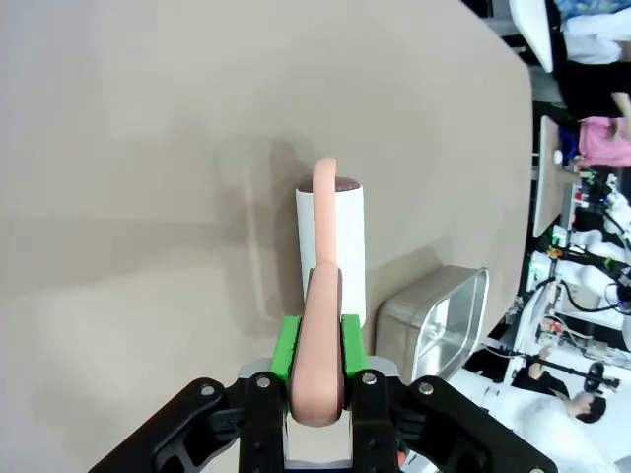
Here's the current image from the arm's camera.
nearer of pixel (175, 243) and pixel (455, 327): pixel (175, 243)
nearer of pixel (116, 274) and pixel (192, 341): pixel (116, 274)
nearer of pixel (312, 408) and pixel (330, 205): pixel (312, 408)
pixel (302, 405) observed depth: 11cm
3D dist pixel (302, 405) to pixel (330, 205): 11cm
